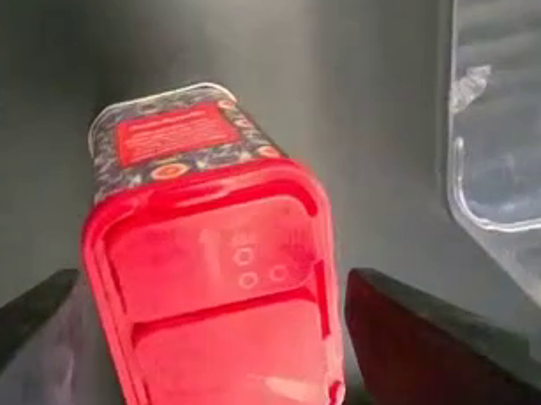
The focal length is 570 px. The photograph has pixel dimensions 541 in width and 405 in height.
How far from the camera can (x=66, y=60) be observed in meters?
0.17

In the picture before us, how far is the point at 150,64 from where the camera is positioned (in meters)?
0.17

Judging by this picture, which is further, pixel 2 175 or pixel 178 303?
pixel 2 175

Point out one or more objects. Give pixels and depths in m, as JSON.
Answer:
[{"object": "red-lidded tin", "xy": [207, 300], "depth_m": 0.108}]

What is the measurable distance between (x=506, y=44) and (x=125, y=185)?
148mm

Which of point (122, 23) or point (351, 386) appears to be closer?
point (122, 23)

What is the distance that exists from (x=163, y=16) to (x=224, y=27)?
1.9 cm

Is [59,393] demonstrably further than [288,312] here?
No

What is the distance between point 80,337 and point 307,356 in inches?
1.81

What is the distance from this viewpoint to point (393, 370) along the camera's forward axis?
3.71 inches

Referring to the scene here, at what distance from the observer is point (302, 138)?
0.649 feet

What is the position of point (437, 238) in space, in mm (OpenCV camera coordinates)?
(61, 13, 228)

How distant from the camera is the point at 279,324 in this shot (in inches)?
4.50

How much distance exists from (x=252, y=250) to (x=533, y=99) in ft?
0.48

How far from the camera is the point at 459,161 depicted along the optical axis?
0.21m

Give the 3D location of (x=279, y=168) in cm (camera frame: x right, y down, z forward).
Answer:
(0.1, -0.6, 10.6)

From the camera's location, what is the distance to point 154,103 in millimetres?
169

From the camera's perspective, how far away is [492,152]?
0.711 feet
